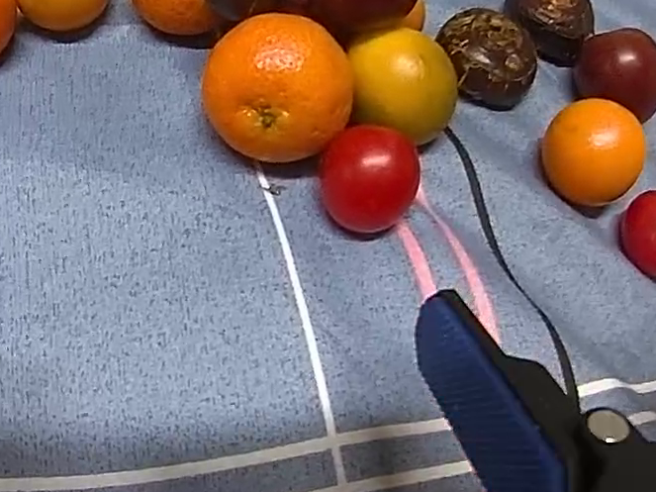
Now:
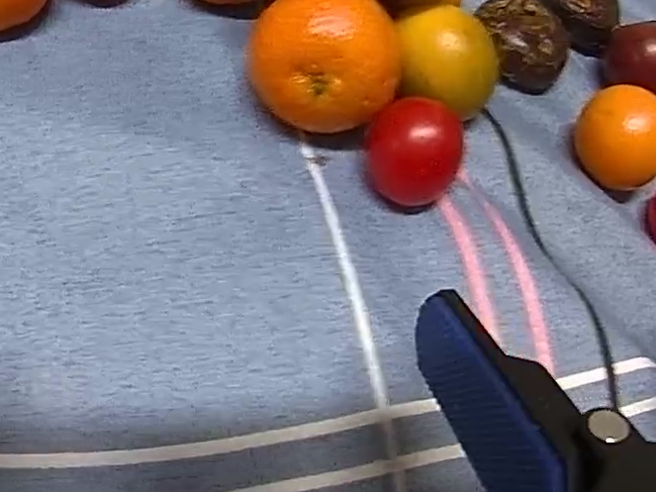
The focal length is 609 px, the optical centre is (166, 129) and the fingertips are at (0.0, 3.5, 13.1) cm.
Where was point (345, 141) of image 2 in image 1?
[301, 170]
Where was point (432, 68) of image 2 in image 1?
[386, 94]
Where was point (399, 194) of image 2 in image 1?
[353, 222]
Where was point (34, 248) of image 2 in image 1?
out of view
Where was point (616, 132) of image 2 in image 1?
[583, 148]
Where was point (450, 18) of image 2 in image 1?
[405, 42]
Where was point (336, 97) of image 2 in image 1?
[285, 130]
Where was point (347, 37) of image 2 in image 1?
[294, 69]
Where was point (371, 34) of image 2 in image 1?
[319, 65]
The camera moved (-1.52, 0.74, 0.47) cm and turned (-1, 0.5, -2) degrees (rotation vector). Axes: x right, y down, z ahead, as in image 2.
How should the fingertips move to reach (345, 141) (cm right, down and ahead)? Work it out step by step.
Match in image 1: (301, 170)
Lens distortion: small
Corrected for the turn = (301, 170) rotated by (1, -0.5, 2) degrees = (294, 164)
Shift in x = 294 - 345 = -51 px
Pixels from centre = 294 - 166 = 128 px
Depth = (focal length · move right - pixels from centre · move ahead) / shift = (609 · (-1.52) - 128 · 0.47) / (-51) = (-925.68 - 60.16) / (-51) = -985.84 / (-51) = 19.3 cm
Right of the camera ≈ 5.9 cm
Down from the camera ≈ 0.4 cm
Offset = (right, down, depth) - fingertips = (5.9, 0.4, 19.3) - (0.0, 3.5, 13.1) = (5.9, -3.1, 6.2) cm
Is that point where the fingertips would close? no
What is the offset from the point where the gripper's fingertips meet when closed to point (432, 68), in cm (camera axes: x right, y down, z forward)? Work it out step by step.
Match in image 1: (386, 94)
Lens distortion: too large to triangulate
Estimated depth ≈ 17.4 cm
Right of the camera ≈ 8.2 cm
Down from the camera ≈ -1.9 cm
Offset = (right, down, depth) - fingertips = (8.2, -1.9, 17.4) - (0.0, 3.5, 13.1) = (8.2, -5.4, 4.3) cm
Is that point where the fingertips would close? no
